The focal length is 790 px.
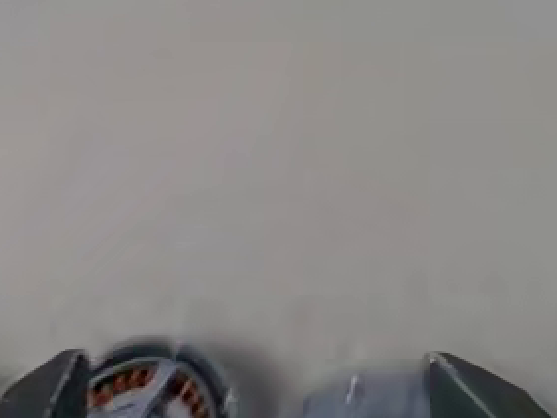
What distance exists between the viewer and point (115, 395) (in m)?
0.231

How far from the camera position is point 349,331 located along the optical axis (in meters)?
0.233

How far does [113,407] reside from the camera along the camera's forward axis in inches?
8.99

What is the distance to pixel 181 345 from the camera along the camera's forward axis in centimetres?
23.0

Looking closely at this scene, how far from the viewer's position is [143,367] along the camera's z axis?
0.232 m

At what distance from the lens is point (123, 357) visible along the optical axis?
0.789 ft

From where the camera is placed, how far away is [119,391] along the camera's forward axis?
0.758 feet
